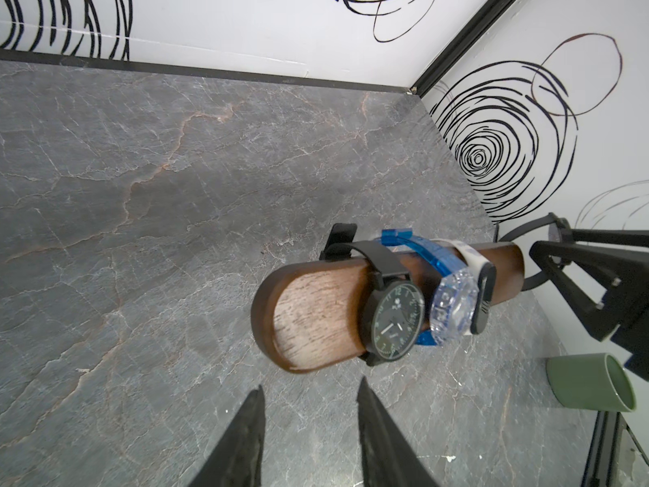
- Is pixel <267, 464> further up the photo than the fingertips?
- Nope
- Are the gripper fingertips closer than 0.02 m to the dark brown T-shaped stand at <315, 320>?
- Nope
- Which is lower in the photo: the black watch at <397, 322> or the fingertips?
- The fingertips
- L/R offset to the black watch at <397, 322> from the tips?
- Right 4.5 cm
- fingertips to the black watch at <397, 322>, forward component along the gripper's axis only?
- 4.6 cm
